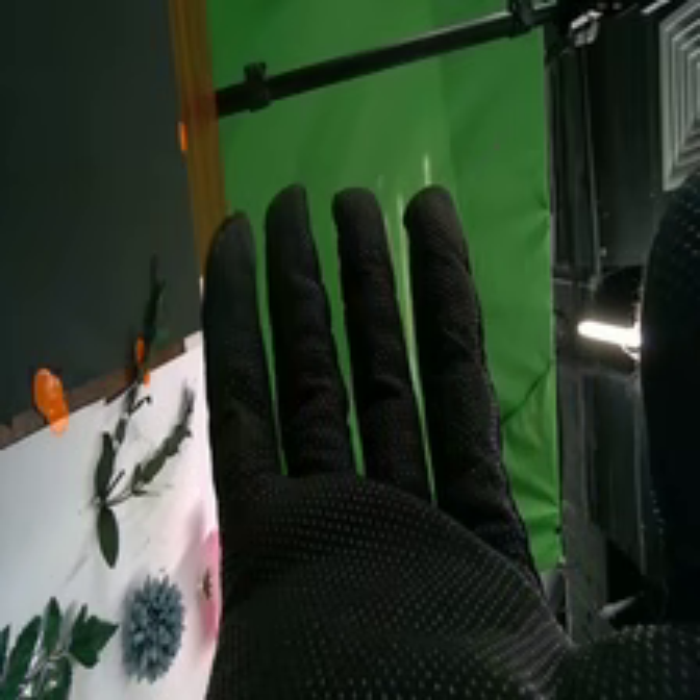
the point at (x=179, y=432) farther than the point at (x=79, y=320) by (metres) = 0.105
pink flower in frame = yes
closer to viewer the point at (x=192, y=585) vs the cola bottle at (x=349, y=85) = no cola bottle visible
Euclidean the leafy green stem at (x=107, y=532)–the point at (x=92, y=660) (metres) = 0.041
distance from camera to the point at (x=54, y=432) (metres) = 0.188
